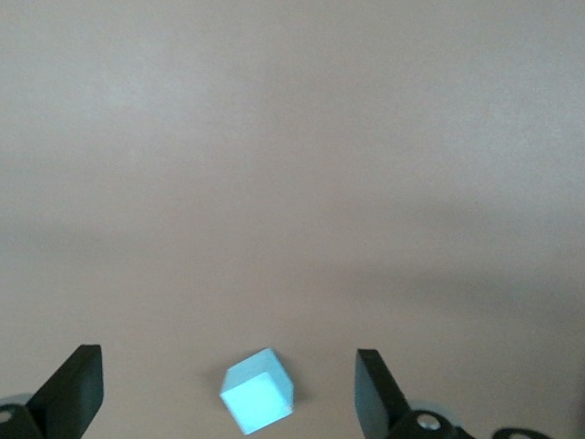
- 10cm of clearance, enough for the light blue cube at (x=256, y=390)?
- Yes.
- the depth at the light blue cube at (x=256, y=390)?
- 48.4cm.
